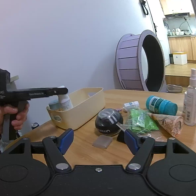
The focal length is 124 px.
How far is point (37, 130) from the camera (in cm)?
41.2
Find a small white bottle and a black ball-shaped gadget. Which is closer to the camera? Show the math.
Small white bottle: pixel (130, 104), depth ≈ 38.5 cm
Black ball-shaped gadget: pixel (108, 122), depth ≈ 28.4 cm
Comparison: 28.4 < 38.5
Closer to the camera: black ball-shaped gadget
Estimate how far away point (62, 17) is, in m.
0.891
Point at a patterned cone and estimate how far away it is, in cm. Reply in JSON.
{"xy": [168, 122], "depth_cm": 23.4}
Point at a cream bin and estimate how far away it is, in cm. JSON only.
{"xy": [82, 106], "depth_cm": 36.6}
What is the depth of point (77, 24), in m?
1.008
